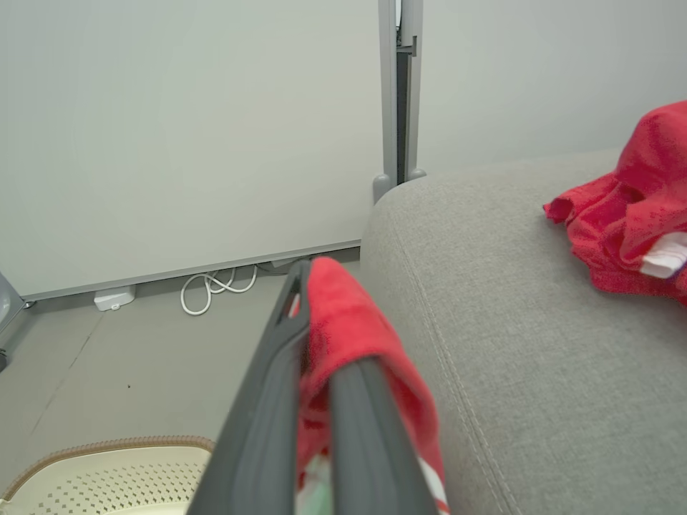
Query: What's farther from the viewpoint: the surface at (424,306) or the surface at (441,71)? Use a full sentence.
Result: Of the surface at (424,306) and the surface at (441,71), the camera is farther from the surface at (441,71).
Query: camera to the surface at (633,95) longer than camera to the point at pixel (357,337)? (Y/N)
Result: Y.
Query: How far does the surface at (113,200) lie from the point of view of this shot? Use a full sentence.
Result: The distance from the camera to the surface at (113,200) comes out to 71.4 cm.
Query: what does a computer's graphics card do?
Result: it processes and renders the images that get shown on the screen.
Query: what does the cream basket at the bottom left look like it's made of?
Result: it looks like it's made of plastic.
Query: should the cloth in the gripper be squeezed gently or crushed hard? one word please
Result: gently
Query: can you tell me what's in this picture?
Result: a gripper is holding a red cloth item next to a grey padded seat with another red cloth item on it, with a cream basket and a white cable on the floor.
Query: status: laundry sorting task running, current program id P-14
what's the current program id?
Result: the current program id is P-14.
